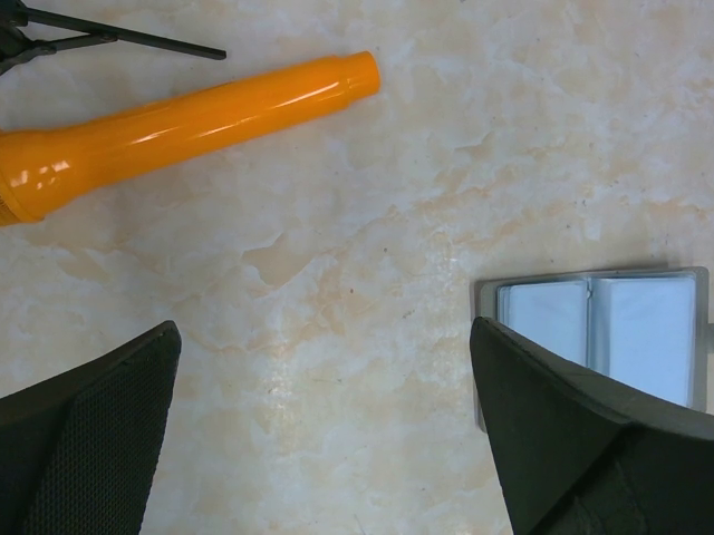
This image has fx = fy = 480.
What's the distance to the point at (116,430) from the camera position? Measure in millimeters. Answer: That's 98 mm.
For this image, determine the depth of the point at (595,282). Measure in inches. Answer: Looks like 13.2 in.
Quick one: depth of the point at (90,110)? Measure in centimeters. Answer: 26.5 cm, roughly.
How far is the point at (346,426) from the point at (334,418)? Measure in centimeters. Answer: Close to 1.0 cm.
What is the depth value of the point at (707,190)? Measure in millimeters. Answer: The depth is 357 mm.
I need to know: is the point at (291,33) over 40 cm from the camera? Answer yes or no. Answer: No
